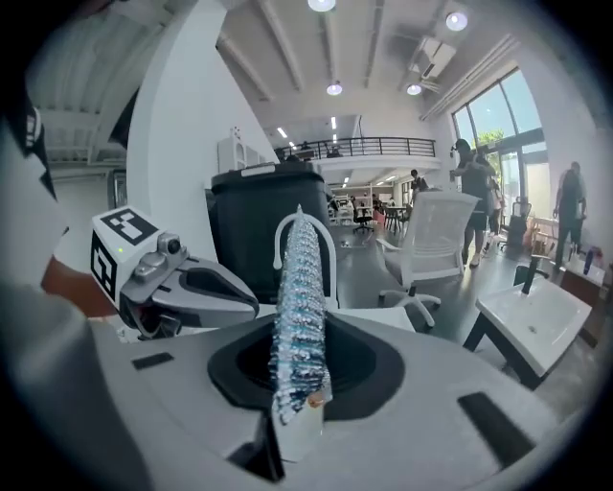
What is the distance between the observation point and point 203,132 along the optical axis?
1.10m

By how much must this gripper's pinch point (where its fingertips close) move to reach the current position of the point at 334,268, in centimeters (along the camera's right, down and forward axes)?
(7.0, 2.3, 25.3)

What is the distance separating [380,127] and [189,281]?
23.563 ft

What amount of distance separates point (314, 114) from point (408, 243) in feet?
21.18

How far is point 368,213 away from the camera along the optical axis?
17.641 feet

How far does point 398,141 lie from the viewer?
4.77m

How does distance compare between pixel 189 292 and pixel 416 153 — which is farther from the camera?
pixel 416 153

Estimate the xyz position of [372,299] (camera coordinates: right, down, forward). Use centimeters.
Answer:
(64.1, 62.5, 135.4)

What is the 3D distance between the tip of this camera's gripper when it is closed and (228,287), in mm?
98

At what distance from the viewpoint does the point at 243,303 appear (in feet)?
0.44

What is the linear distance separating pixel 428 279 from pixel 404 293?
54.7cm

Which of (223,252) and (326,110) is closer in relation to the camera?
(223,252)

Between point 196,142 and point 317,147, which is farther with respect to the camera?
point 317,147

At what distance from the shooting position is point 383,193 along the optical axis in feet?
19.49

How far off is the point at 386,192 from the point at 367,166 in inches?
61.57

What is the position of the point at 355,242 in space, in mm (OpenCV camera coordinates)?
(1108, 64, 3392)

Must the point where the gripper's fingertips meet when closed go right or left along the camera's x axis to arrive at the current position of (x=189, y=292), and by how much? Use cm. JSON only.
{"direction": "left", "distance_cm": 10.9}

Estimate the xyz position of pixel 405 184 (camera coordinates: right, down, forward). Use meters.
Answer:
(4.387, -2.526, 5.651)

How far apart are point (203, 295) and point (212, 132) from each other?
1.99m

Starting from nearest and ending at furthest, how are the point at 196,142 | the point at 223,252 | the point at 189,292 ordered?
the point at 189,292 → the point at 223,252 → the point at 196,142

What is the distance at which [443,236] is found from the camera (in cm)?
68.7

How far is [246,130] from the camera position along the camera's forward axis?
1.97 m

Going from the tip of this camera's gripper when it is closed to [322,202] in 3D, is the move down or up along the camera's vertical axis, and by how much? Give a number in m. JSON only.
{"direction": "up", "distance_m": 0.217}

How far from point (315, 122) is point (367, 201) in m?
4.03

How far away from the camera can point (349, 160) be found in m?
5.31

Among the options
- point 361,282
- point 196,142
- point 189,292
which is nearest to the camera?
point 189,292

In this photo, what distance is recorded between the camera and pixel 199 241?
479 mm
